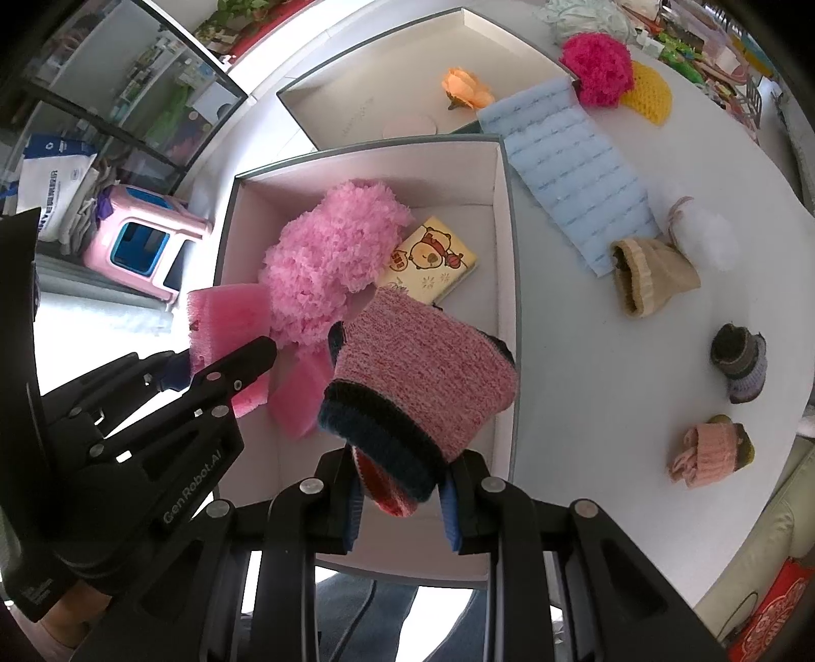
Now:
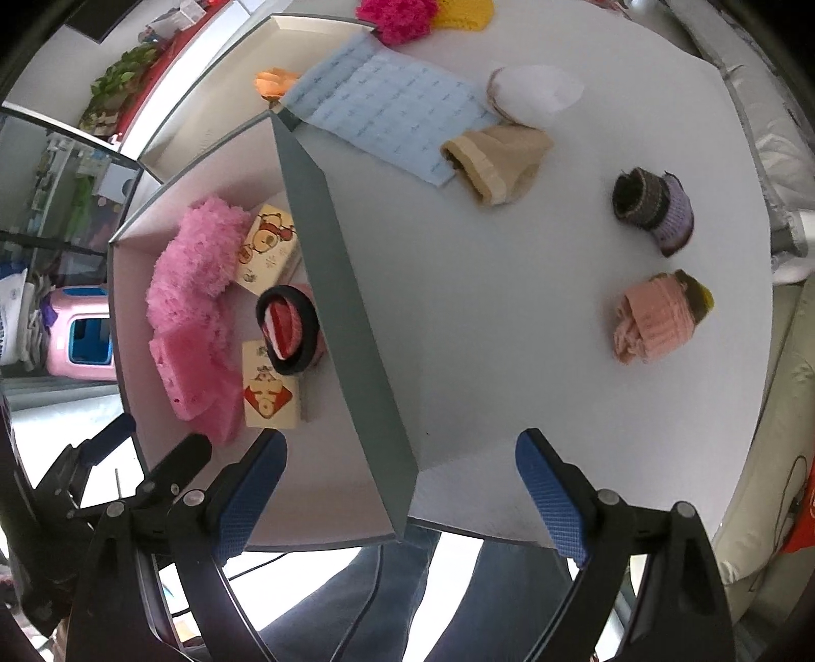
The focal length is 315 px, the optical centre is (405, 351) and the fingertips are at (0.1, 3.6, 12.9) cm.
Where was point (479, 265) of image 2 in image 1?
[604, 362]
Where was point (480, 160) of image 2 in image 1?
[645, 276]
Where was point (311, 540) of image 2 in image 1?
[392, 571]
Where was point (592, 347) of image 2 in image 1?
[654, 458]
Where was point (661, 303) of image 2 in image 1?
[720, 447]
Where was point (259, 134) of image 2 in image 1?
[475, 151]
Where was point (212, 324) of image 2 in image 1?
[336, 318]
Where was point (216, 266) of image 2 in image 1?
[368, 263]
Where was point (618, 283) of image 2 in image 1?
[691, 413]
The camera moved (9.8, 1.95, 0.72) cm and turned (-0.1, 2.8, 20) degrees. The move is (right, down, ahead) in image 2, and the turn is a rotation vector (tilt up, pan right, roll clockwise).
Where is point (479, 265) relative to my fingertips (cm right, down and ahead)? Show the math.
In image 1: (604, 362)
Lens distortion: too large to triangulate
Depth ≈ 23.6 cm
Right of the camera ≈ 5.8 cm
Down from the camera ≈ -6.8 cm
Offset = (right, down, depth) − fingertips = (5.8, -6.8, 23.6) − (0.1, 3.6, 12.9) = (5.7, -10.4, 10.7) cm
Would the fingertips close on that exact spot? no
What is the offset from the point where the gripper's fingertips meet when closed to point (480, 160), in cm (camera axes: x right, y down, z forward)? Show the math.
In image 1: (645, 276)
Lens distortion: too large to triangulate
Depth ≈ 19.8 cm
Right of the camera ≈ 5.5 cm
Down from the camera ≈ -14.1 cm
Offset = (right, down, depth) − fingertips = (5.5, -14.1, 19.8) − (0.1, 3.6, 12.9) = (5.4, -17.7, 6.9) cm
Would the fingertips close on that exact spot? no
